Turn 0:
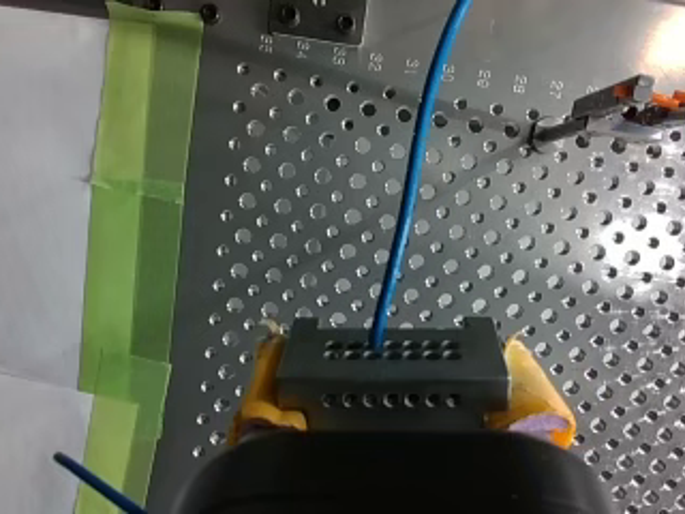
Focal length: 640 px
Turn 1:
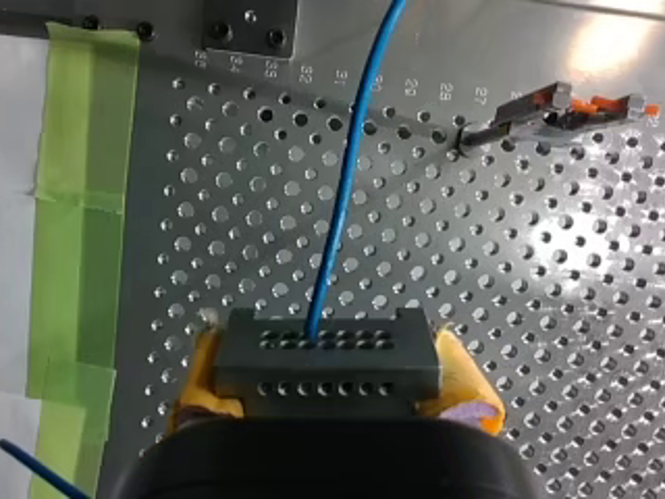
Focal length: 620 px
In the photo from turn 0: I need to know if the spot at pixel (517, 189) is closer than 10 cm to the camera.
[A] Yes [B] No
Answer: B
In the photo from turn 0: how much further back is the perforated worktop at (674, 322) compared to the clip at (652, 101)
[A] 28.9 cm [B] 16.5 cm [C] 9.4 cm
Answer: B
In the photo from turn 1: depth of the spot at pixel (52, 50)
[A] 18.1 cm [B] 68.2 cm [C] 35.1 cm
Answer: C
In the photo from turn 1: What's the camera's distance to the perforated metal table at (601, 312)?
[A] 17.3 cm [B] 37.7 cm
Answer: B
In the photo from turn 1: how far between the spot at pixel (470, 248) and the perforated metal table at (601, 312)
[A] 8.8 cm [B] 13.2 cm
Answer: A
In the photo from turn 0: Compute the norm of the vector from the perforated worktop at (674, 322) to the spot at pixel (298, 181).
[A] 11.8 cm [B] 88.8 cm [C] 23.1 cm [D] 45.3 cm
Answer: C
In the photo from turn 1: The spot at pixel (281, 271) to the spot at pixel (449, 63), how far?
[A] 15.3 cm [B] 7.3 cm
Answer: A
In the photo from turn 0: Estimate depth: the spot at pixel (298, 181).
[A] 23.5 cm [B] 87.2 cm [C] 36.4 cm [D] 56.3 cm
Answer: C
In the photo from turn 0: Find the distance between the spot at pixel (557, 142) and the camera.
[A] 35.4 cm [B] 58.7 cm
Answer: A
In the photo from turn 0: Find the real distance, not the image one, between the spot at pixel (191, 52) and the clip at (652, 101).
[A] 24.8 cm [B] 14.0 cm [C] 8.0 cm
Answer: A
